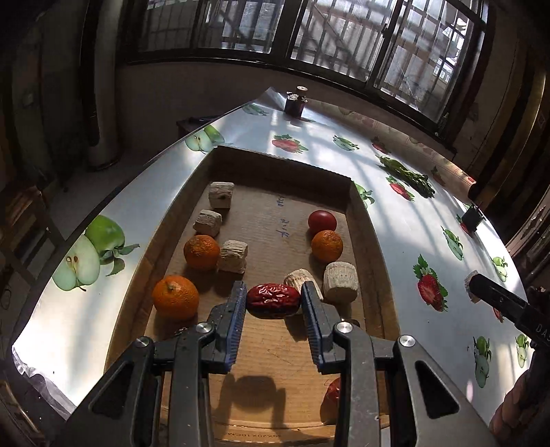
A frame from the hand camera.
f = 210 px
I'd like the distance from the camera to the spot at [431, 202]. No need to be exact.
approximately 416 millimetres
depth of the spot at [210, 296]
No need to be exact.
approximately 164 millimetres
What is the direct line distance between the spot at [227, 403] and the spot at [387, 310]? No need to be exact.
approximately 152 millimetres
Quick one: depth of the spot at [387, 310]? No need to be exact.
approximately 159 millimetres
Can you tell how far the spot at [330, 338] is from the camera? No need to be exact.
approximately 77 millimetres
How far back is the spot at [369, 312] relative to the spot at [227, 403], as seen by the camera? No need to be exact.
approximately 69 millimetres
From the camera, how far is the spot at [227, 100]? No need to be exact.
approximately 1161 millimetres
